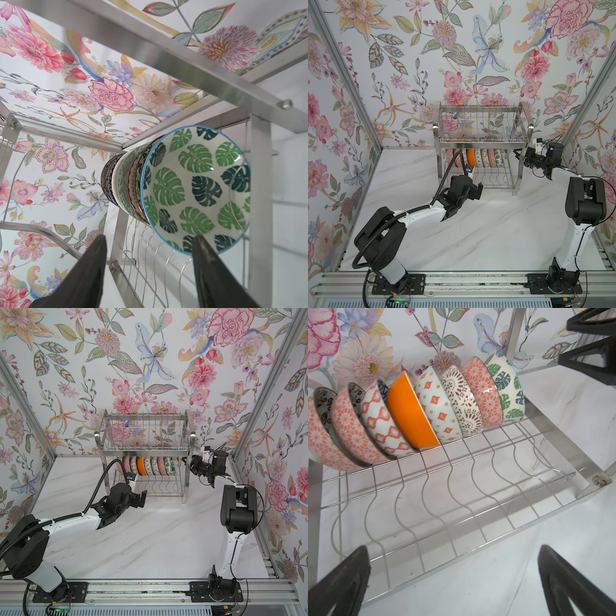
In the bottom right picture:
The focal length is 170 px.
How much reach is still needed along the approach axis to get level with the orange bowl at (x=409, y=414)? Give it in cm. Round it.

About 16 centimetres along the axis.

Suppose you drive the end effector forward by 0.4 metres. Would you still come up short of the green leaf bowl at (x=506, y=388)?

no

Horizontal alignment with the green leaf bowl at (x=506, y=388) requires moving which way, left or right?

From what I can see, right.

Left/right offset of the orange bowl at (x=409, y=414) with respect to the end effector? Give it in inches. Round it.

Best guess: 2 inches left.

